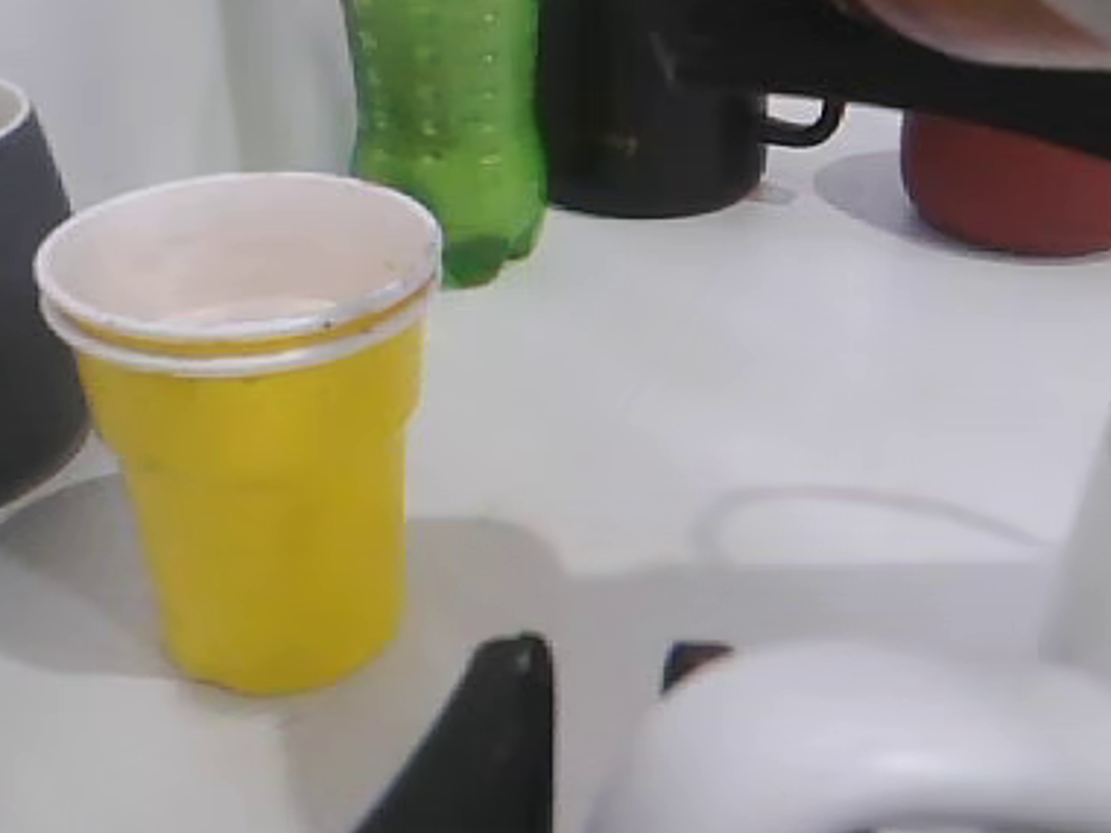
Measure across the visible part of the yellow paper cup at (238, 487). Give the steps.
Real span ≈ 10.1 cm
Edges: (238, 173), (238, 691)
Apparent span = 691 − 173 = 518 px
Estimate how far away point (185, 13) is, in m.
0.463
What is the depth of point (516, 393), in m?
0.381
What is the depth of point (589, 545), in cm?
32.0
